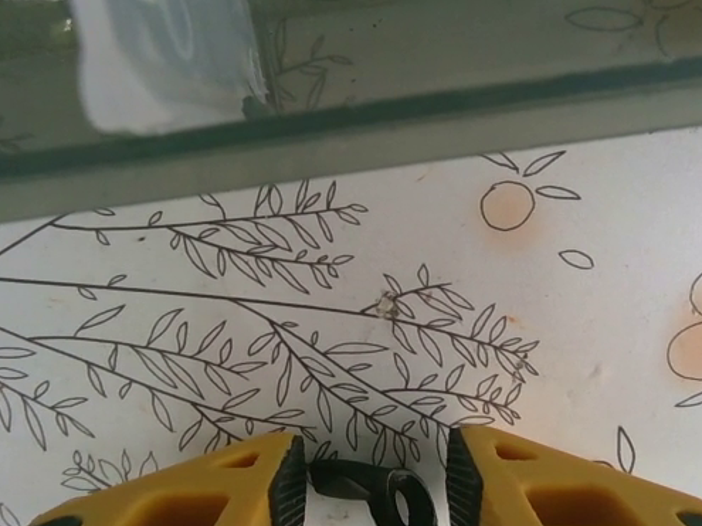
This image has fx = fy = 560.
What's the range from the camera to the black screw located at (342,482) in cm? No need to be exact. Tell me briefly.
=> About 9 cm.
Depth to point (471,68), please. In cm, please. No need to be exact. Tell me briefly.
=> Looks like 8 cm.
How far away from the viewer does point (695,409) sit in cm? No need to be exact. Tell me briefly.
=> I'd say 10 cm.
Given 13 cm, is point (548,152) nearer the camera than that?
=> Yep
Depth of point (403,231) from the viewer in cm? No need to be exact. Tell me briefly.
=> It's 9 cm away.
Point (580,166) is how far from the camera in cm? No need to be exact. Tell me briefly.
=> Depth: 9 cm.
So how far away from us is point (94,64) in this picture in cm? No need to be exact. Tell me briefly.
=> Estimated at 8 cm.
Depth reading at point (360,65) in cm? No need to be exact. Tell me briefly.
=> 8 cm from the camera.
